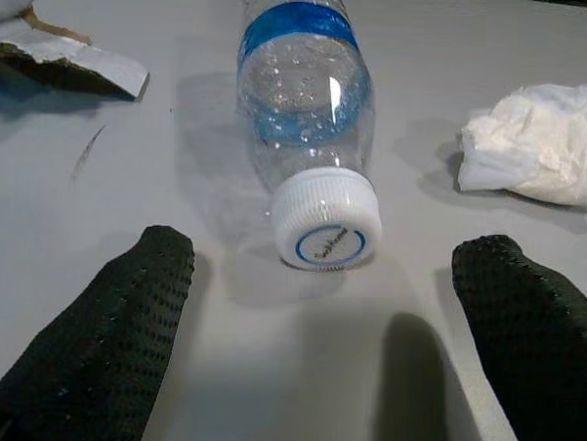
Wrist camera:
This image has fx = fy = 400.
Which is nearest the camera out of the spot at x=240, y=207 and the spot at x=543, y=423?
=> spot at x=543, y=423
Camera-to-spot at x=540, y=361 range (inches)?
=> 2.6
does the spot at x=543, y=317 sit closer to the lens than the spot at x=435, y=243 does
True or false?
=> true
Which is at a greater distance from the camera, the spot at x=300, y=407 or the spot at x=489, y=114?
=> spot at x=489, y=114
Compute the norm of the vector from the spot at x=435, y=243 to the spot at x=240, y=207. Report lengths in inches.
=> 2.7
